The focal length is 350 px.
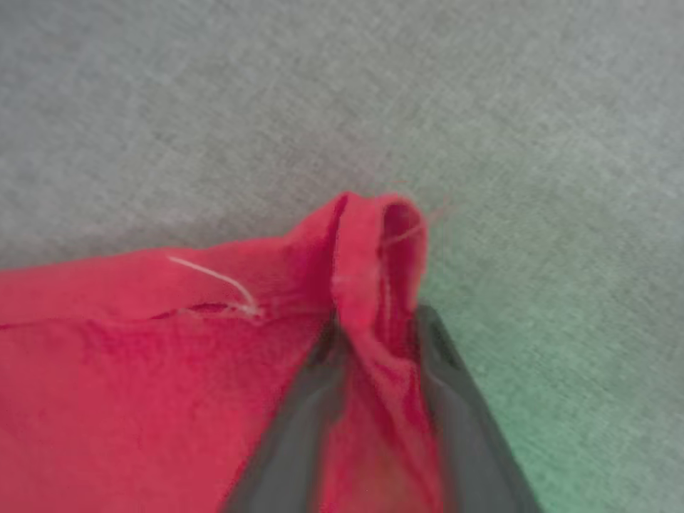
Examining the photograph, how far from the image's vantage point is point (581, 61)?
9.0cm

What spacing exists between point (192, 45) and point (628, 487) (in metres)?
0.177

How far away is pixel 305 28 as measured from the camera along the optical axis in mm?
88

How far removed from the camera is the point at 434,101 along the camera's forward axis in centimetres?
9.0

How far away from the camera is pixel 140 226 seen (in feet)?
0.301

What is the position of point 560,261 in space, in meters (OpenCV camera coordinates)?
(0.061, 0.001, 0.093)

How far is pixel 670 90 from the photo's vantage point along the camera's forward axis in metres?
0.090

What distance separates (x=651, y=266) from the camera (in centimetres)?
9.3

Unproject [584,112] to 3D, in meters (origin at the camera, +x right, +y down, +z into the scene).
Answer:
(0.067, -0.040, 0.090)

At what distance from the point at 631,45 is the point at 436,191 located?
71mm

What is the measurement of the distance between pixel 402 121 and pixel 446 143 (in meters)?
0.013

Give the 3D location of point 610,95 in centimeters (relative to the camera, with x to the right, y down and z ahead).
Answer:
(7.5, -4.5, 9.0)

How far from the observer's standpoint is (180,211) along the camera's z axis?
0.091 m

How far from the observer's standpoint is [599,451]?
0.321 ft

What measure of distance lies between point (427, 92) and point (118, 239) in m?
0.087

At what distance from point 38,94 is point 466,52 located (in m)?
0.108

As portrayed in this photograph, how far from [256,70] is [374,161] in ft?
0.121

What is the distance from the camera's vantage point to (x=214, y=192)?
91mm
